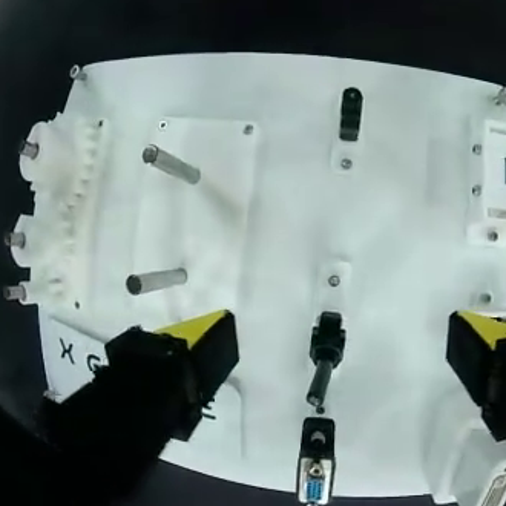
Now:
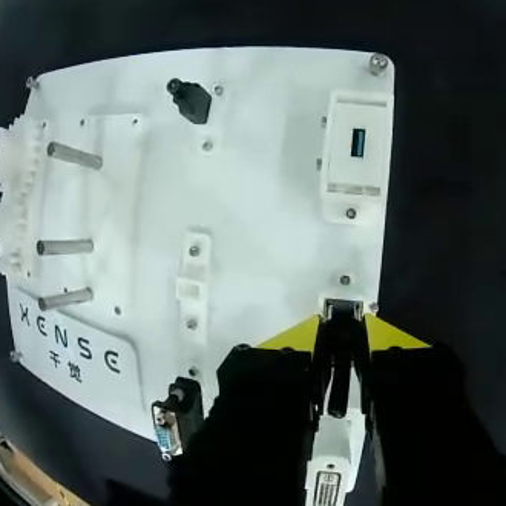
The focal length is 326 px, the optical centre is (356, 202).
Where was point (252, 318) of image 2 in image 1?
[394, 345]
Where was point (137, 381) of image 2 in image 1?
[238, 426]
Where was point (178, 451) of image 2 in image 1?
[324, 500]
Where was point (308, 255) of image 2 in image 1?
[454, 276]
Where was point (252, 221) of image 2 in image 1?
[398, 245]
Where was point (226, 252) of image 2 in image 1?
[369, 277]
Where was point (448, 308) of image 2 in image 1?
out of view
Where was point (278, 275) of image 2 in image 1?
[424, 297]
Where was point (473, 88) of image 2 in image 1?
out of view
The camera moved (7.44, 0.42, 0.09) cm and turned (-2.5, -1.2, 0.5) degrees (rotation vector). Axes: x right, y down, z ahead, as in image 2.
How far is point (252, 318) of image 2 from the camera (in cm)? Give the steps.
In image 1: (394, 345)
Lens distortion: too large to triangulate
Estimated depth ≈ 15.0 cm
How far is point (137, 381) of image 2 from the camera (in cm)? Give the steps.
In image 1: (238, 426)
Lens distortion: too large to triangulate
Estimated depth ≈ 14.3 cm
